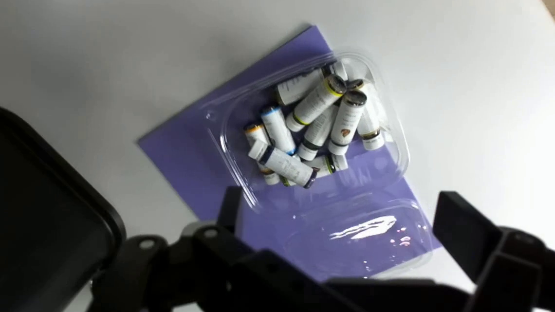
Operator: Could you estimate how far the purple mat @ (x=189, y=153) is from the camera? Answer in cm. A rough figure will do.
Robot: about 45cm
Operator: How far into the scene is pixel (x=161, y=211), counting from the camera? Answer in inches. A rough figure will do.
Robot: about 19in
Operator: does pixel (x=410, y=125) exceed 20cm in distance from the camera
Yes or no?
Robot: yes
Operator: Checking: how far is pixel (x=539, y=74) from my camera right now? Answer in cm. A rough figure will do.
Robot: about 38cm
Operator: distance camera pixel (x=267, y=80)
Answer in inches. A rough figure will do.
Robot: about 16in
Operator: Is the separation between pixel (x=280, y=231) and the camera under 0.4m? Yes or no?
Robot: no
